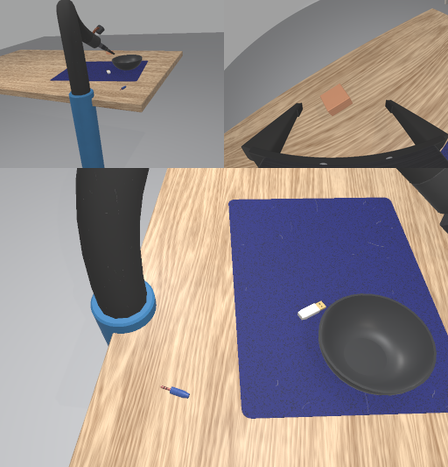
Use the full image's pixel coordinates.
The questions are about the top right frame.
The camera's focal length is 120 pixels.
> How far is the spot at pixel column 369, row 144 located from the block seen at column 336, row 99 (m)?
About 0.072 meters, straight-line.
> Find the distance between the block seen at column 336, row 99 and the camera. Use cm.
I'd estimate 15.7 centimeters.
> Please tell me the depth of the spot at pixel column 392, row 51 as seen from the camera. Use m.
I'd say 0.197 meters.
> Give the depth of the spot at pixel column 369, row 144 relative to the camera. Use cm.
12.8 centimeters, roughly.
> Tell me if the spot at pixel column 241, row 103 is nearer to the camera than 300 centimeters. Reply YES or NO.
YES
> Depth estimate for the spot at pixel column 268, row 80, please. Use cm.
The depth is 148.0 centimeters.
